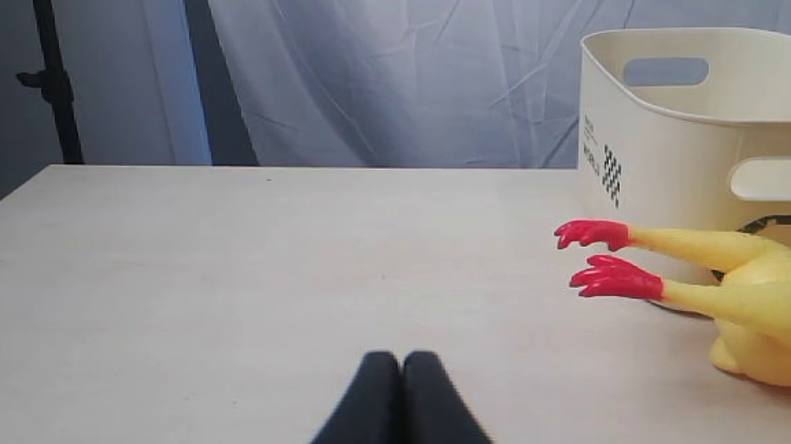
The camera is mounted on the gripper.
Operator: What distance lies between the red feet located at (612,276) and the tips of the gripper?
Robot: 25.9 centimeters
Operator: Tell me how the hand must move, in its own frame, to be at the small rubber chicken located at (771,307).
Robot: 19.2 centimeters right; 9.4 centimeters down; 21.2 centimeters forward
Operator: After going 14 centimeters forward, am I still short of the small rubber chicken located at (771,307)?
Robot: Yes
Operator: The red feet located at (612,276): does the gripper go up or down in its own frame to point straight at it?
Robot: Down
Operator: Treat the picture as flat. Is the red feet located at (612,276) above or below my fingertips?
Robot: Above
